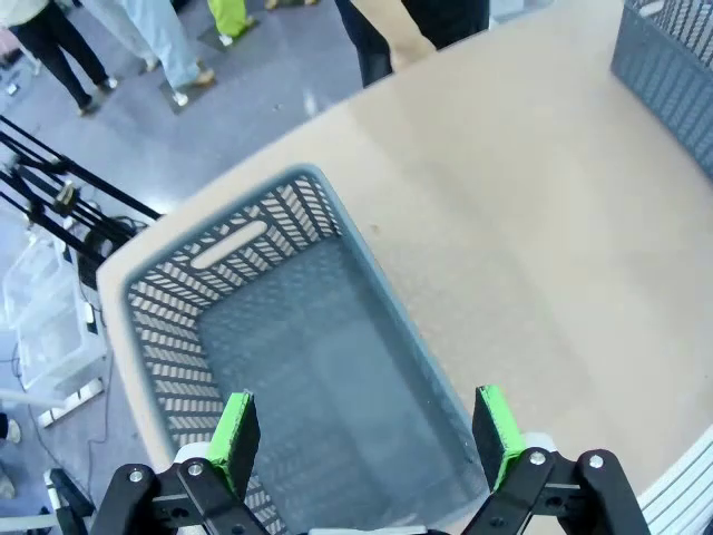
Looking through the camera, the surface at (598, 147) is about 41.7 centimetres away.
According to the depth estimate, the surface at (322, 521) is 35.0 centimetres from the camera.
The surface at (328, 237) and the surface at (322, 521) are 30.2 centimetres apart.
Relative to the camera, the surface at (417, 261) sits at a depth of 42.2 centimetres.
